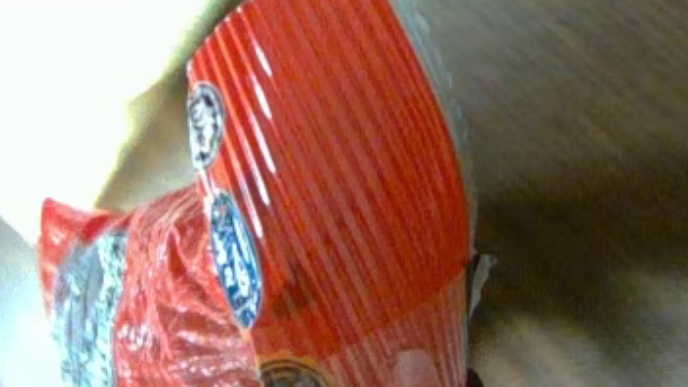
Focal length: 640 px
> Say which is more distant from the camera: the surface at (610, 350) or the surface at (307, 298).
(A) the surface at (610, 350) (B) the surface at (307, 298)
A
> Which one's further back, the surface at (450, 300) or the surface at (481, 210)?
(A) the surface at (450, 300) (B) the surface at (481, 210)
B
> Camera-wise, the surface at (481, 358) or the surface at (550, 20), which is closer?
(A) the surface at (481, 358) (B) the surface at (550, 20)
B
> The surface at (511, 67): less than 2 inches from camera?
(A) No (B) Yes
A
